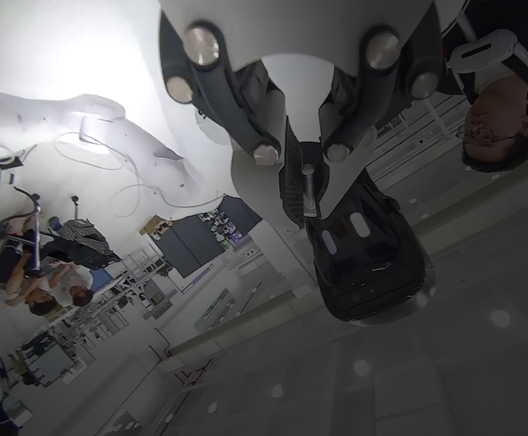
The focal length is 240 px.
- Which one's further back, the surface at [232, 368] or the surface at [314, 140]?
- the surface at [232, 368]
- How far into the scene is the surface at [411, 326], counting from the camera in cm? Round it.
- approximately 388 centimetres
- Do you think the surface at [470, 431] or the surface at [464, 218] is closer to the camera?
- the surface at [470, 431]
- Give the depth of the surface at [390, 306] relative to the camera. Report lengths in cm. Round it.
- approximately 27 centimetres
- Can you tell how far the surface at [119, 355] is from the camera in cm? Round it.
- approximately 621 centimetres
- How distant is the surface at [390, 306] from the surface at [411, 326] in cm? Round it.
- approximately 469 centimetres
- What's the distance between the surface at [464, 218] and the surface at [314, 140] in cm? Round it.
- approximately 504 centimetres
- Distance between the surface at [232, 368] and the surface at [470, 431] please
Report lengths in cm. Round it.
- approximately 495 centimetres
